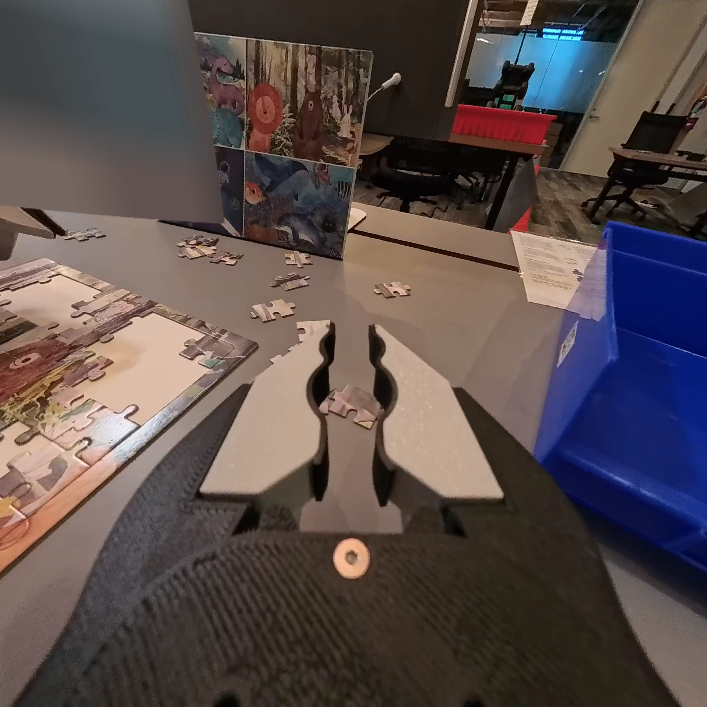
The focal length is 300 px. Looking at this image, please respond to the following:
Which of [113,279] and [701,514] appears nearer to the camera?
[701,514]

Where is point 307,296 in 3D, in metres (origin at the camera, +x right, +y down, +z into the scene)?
(-0.053, -0.065, 0.339)

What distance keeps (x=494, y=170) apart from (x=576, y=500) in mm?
1810

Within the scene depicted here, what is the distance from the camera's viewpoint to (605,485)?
147 mm

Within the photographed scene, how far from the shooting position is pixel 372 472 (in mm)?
185

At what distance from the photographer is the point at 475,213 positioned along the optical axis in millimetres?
3227

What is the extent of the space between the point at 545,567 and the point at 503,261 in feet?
1.635

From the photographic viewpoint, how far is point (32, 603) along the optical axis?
0.423 feet

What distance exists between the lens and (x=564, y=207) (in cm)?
376.1

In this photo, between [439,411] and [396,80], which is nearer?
[439,411]

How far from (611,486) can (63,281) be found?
0.487 meters

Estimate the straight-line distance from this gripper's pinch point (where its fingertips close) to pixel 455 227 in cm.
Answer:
52.4

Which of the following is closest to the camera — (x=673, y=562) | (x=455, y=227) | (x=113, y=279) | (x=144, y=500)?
(x=144, y=500)

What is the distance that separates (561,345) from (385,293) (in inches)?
7.46

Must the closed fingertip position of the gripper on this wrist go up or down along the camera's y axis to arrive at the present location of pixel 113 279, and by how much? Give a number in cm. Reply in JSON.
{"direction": "up", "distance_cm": 6.6}

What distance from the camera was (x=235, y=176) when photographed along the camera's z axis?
40.6 cm

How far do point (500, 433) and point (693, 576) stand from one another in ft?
0.643

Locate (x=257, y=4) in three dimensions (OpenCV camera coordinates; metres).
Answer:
(-0.116, -0.422, 0.359)

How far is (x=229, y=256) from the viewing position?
39.0 cm

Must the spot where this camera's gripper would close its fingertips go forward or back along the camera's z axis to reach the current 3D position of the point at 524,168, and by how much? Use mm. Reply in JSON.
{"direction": "forward", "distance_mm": 1575}

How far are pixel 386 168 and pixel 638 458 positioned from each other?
2256 millimetres

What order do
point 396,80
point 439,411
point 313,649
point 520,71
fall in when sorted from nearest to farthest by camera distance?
point 313,649 → point 439,411 → point 396,80 → point 520,71

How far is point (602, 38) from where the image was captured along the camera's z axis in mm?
4605

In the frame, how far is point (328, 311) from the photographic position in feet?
1.051

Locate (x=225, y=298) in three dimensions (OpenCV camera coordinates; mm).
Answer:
(-138, -59, 319)

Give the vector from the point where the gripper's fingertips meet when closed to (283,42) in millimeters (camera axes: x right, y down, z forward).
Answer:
(-79, -339, 184)
